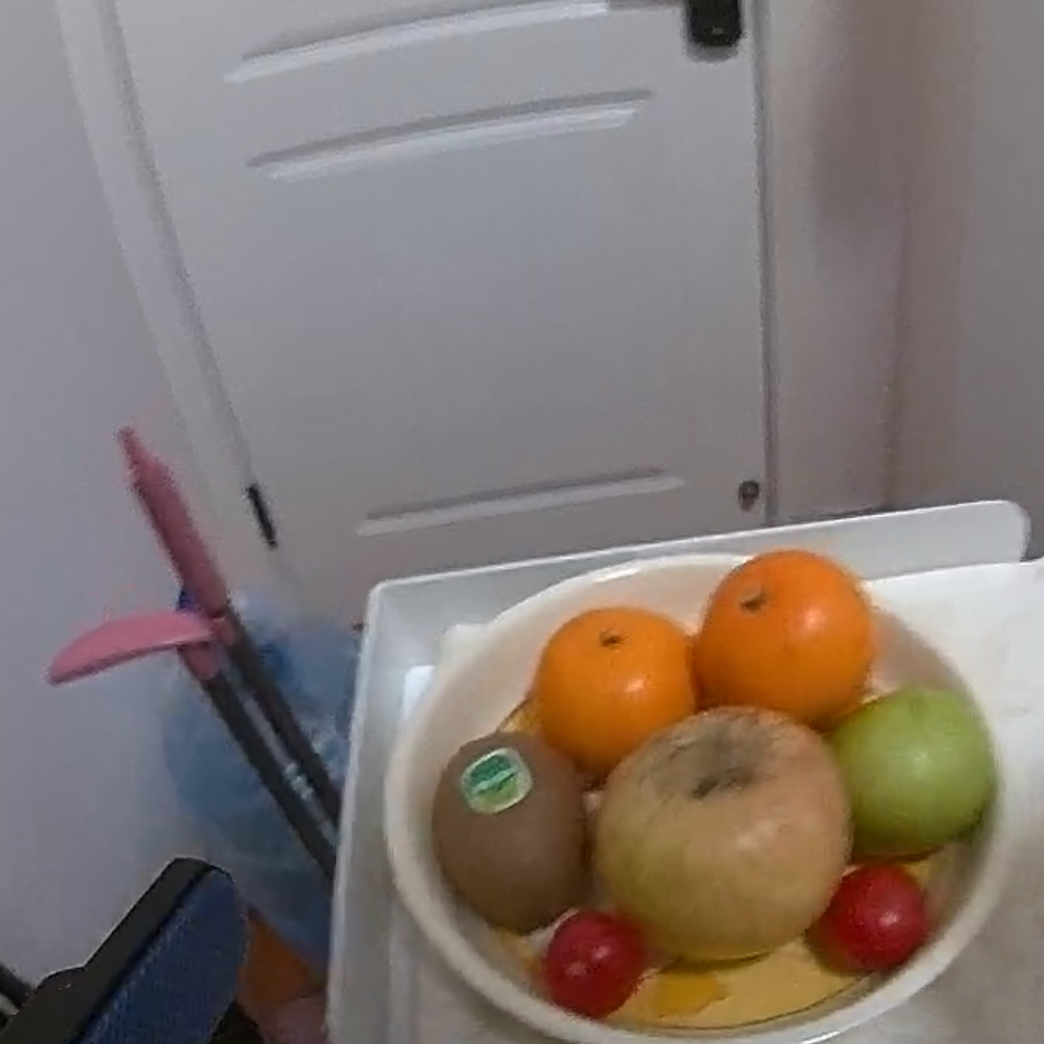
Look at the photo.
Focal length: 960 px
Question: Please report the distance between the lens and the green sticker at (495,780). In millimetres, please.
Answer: The camera is 282 millimetres from the green sticker at (495,780).

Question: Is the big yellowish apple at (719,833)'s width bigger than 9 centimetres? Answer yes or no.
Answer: No

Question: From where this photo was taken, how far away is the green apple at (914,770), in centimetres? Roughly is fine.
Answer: 27 centimetres.

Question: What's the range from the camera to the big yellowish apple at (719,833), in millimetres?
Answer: 237 millimetres, roughly.

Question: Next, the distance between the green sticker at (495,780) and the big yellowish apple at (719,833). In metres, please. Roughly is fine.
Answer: Somewhere around 0.08 metres.

